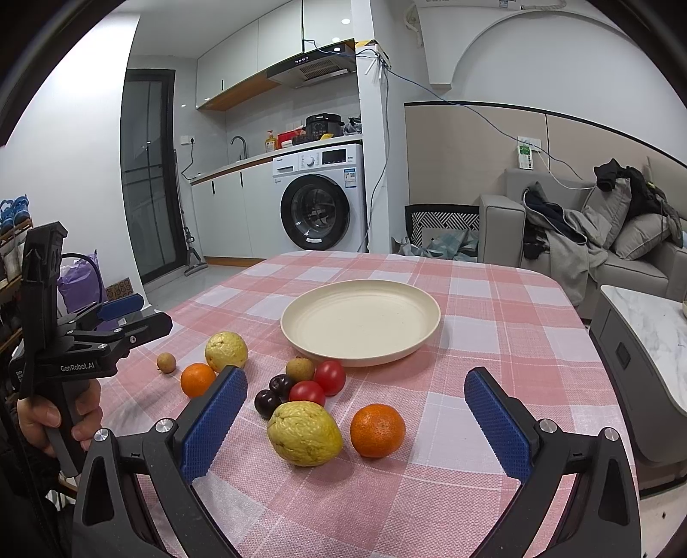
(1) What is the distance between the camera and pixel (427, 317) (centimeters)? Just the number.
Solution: 32
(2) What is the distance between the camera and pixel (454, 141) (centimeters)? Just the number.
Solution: 153
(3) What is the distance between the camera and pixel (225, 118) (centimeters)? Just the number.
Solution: 211
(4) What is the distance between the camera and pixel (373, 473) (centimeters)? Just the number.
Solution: 15
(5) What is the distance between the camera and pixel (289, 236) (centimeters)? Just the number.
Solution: 163
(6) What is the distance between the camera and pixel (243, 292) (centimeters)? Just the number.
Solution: 47
